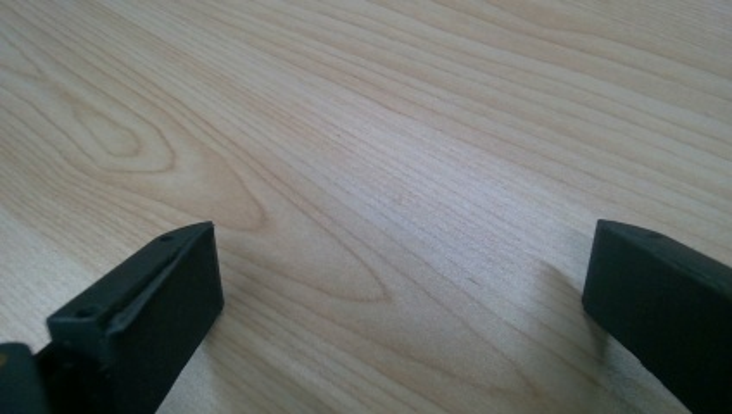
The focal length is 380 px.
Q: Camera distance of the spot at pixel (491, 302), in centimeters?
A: About 9.7 cm.
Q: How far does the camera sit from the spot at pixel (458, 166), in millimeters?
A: About 116 mm.
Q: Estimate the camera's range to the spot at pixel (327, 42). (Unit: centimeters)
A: About 14.1 cm.
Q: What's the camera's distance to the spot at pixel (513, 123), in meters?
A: About 0.123 m.
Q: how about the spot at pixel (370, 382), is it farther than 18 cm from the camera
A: No.
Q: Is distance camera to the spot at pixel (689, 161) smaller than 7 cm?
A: No.
